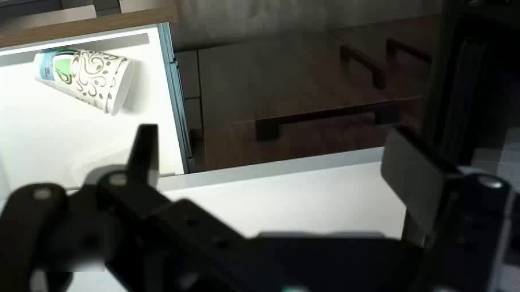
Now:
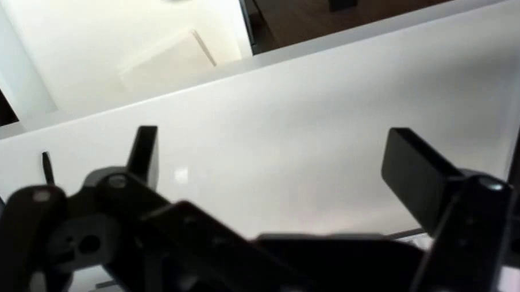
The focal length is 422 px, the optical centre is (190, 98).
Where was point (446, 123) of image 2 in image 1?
hidden
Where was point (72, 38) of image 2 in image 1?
[35, 133]
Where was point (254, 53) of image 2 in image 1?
[187, 169]
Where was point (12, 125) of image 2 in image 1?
out of view
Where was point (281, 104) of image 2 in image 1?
hidden
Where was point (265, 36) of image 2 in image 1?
[201, 154]
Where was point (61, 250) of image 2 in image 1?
on the gripper
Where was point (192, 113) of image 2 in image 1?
hidden
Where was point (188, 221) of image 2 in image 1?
on the gripper
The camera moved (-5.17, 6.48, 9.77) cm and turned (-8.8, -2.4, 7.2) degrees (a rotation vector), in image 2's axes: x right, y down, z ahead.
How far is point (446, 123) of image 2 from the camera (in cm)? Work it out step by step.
Match in image 1: hidden, so can't triangulate
Depth by eye ~ 50.2 cm
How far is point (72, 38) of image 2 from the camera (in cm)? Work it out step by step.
Match in image 1: (35, 133)
Lens distortion: small
Corrected for the turn = (35, 133) rotated by (8.8, 2.4, -7.2) degrees = (57, 86)
Shift in y = 86 - 38 = 48 px
Pixels from centre = 86 - 98 = -12 px
Depth = (focal length * move down - pixels from centre * move ahead) / shift = (422 * 6.48 - (-12) * 9.77) / 48 = (2734.56 - (-117.24)) / 48 = 2851.8 / 48 = 59.4 cm
